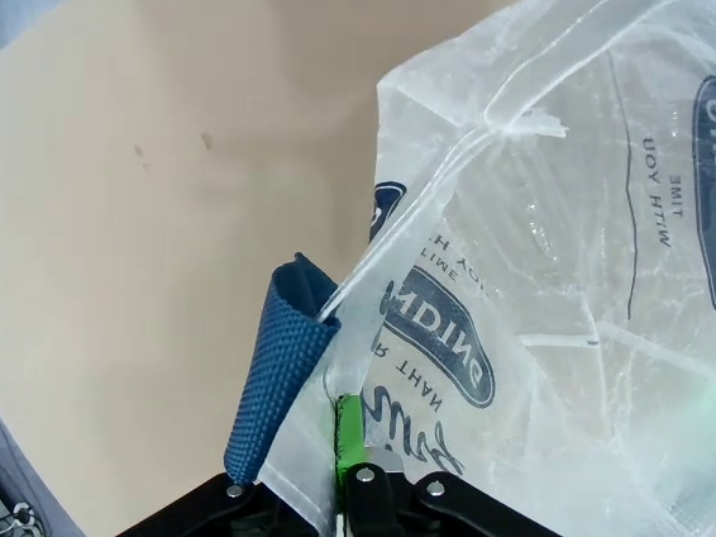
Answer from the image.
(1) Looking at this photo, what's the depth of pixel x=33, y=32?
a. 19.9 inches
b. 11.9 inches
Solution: b. 11.9 inches
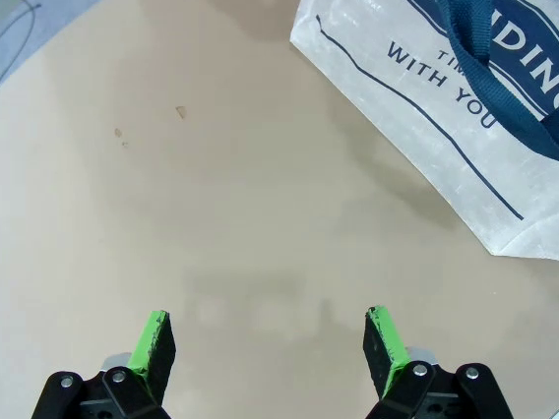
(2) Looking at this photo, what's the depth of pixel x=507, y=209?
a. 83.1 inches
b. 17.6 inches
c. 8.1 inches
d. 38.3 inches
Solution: c. 8.1 inches
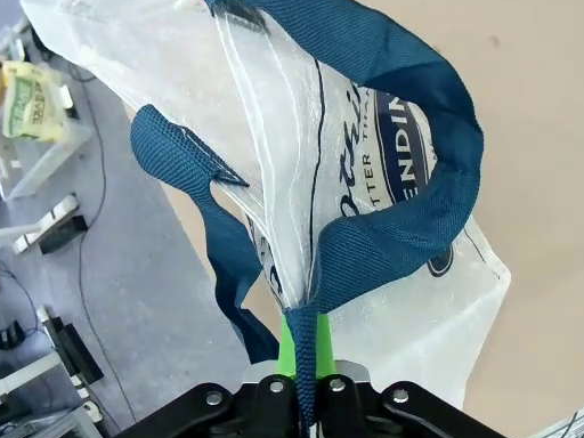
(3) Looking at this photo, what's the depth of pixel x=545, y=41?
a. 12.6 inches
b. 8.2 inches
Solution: a. 12.6 inches
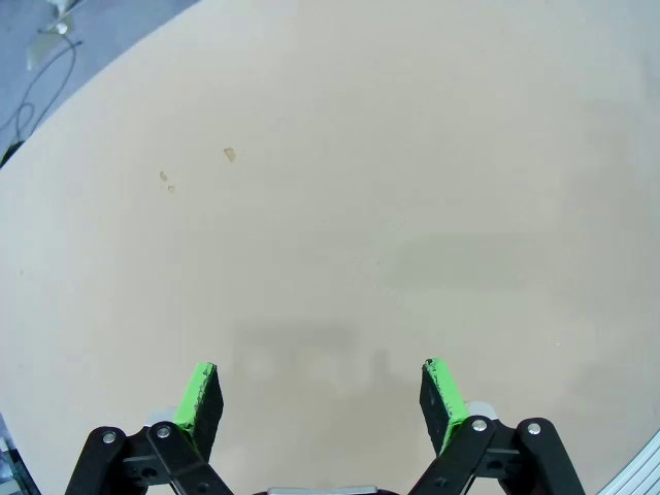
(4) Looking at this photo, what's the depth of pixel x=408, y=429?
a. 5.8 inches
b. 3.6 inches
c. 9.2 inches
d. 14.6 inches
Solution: c. 9.2 inches
